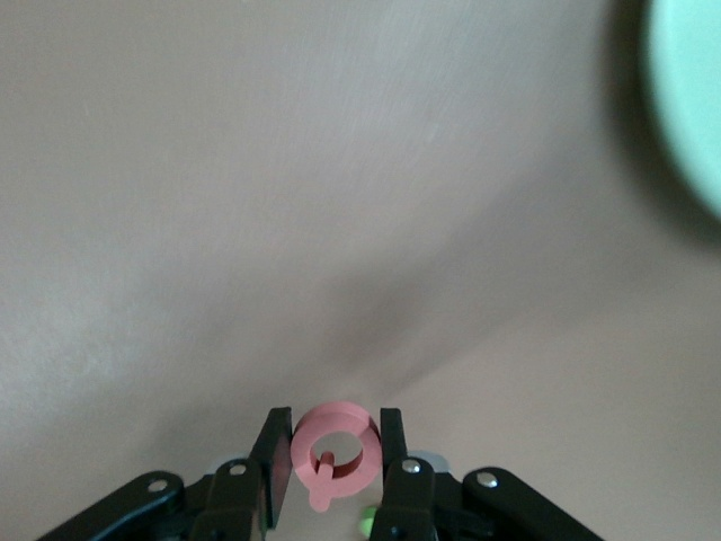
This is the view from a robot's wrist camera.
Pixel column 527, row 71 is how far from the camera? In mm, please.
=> 196 millimetres, roughly.
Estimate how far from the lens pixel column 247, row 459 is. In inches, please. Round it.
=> Close to 5 inches.
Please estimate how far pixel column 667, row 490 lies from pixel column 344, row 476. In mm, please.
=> They're about 200 millimetres apart.
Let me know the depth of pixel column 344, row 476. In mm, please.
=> Approximately 151 millimetres.
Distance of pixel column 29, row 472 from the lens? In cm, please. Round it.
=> 21 centimetres.
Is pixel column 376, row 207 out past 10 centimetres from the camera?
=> yes
